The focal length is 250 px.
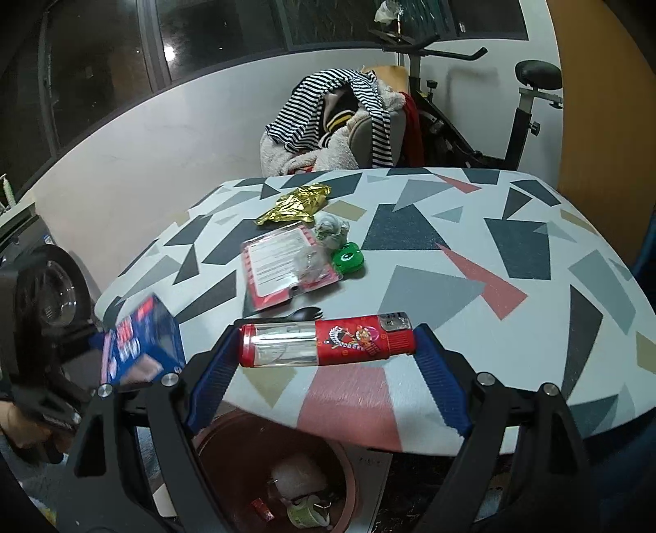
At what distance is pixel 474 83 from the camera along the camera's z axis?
876mm

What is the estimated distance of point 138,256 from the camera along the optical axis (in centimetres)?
49.2

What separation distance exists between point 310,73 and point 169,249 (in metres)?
1.161

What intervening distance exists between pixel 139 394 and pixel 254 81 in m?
1.331

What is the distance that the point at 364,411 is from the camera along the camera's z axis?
17.0cm

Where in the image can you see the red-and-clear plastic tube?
[326, 340]

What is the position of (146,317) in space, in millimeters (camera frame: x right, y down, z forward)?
(-151, 45, 167)

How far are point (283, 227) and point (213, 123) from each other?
962 millimetres

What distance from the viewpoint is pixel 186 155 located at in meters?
0.989

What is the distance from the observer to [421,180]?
495mm

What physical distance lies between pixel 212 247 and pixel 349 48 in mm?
1421

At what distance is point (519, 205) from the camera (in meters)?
0.348

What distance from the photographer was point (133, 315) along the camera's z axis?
172 millimetres

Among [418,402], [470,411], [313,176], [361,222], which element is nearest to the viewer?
[470,411]

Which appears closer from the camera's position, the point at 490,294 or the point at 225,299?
the point at 490,294

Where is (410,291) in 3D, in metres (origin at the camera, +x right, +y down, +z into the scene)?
(0.087, 0.031, 0.257)

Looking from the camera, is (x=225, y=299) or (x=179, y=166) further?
(x=179, y=166)

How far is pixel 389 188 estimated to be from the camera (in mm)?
486
